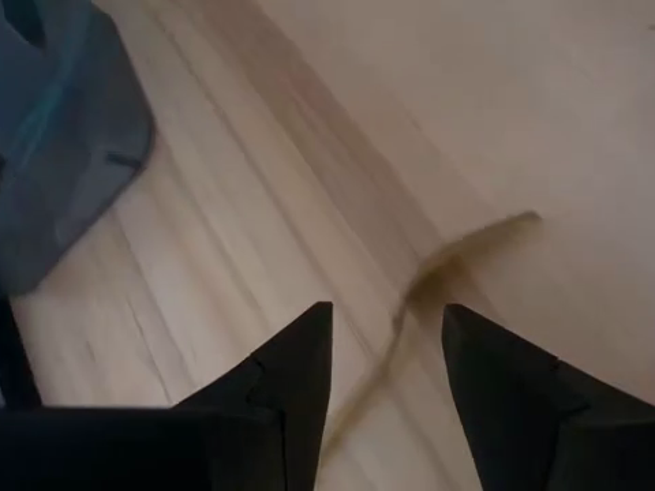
farther item, the point at x=4, y=308 vs the point at x=482, y=347 = point at x=4, y=308
farther item, the point at x=487, y=272 vs the point at x=249, y=161 = point at x=249, y=161
farther item, the point at x=183, y=135 vs the point at x=48, y=381 = point at x=48, y=381
Euclidean distance the point at x=487, y=272 to the point at x=249, y=161 (centimetres) = 12
